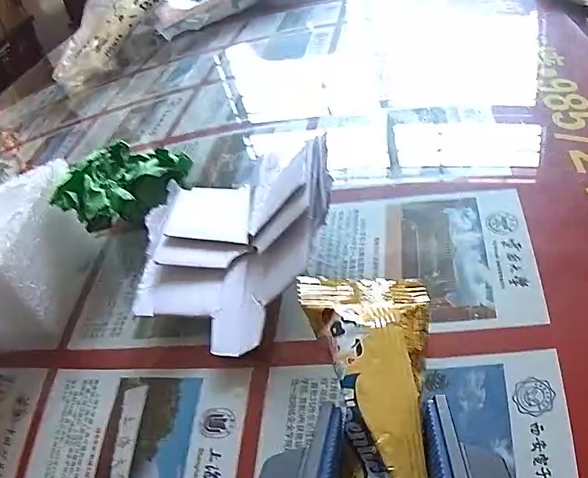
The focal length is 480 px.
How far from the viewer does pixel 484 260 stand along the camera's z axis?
0.170 metres

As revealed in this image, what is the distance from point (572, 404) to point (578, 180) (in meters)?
0.111

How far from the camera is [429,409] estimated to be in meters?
0.104

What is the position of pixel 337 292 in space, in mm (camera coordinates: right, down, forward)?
(13, 15, 139)

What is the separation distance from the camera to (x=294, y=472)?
0.087 meters

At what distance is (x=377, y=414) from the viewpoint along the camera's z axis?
0.106m

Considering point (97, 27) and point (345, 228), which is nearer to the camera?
point (345, 228)

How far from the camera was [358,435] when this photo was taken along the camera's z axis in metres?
0.103

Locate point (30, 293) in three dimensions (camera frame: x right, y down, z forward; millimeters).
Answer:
(-118, 20, 189)

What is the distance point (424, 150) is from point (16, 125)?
486mm

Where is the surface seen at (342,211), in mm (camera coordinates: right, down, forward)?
(21, -12, 211)

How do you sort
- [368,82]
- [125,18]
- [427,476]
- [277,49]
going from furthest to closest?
[125,18] > [277,49] > [368,82] > [427,476]

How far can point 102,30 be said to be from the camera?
48.4 cm

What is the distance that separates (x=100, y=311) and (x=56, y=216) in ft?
0.168

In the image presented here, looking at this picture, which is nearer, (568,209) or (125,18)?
(568,209)

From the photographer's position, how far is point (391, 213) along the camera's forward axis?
7.99 inches

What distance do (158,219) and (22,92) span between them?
57.8 cm

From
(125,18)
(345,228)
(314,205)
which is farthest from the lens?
(125,18)

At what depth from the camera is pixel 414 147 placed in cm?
23.3

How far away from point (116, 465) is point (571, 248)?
0.617 feet

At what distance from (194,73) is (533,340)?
0.357m

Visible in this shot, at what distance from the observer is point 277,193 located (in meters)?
0.192

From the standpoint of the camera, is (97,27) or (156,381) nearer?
(156,381)
